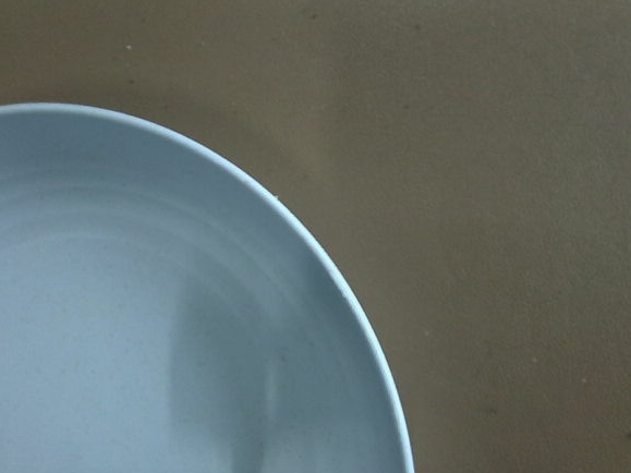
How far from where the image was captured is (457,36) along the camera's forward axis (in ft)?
0.545

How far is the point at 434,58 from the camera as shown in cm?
16.7

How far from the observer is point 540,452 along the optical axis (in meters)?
0.159

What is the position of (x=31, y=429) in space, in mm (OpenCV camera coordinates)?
(-99, 67, 176)

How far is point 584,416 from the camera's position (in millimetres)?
158

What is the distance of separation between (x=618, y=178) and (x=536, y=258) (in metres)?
0.036

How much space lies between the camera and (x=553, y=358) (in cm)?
15.9

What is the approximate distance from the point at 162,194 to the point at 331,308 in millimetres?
64

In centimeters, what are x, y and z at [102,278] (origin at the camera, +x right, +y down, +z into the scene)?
(-7.2, 1.4, 17.3)

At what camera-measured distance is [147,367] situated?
172 mm

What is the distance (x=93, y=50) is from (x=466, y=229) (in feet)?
0.491

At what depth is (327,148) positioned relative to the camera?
17.2 centimetres

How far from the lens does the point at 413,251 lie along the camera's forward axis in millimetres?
167

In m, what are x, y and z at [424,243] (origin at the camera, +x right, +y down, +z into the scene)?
(0.036, 0.002, 0.166)

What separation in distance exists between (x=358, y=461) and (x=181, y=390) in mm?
64

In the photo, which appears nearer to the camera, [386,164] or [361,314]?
[361,314]

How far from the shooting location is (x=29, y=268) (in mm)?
175

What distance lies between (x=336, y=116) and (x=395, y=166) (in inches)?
1.05

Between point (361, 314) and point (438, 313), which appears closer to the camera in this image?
point (361, 314)

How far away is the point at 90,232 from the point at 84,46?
72mm
